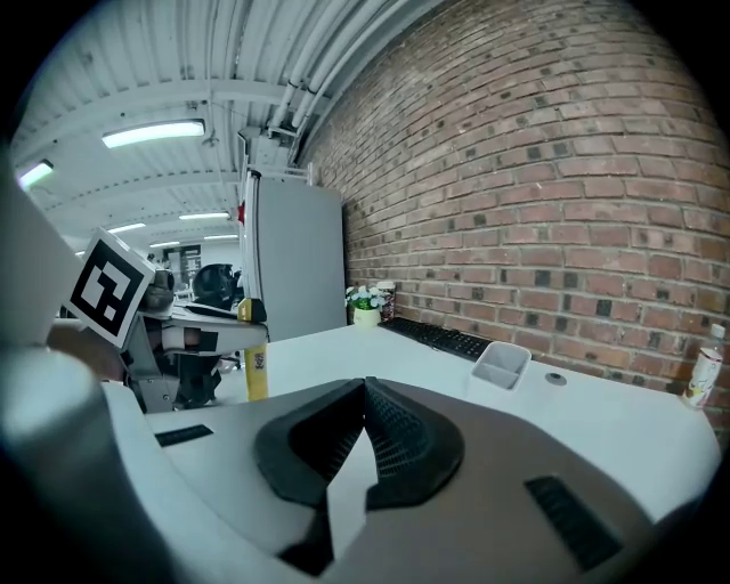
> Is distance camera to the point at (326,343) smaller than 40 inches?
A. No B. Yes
B
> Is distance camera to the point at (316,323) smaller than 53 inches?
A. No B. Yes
B
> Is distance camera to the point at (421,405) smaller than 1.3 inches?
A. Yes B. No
B
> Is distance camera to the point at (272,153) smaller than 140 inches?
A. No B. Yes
B
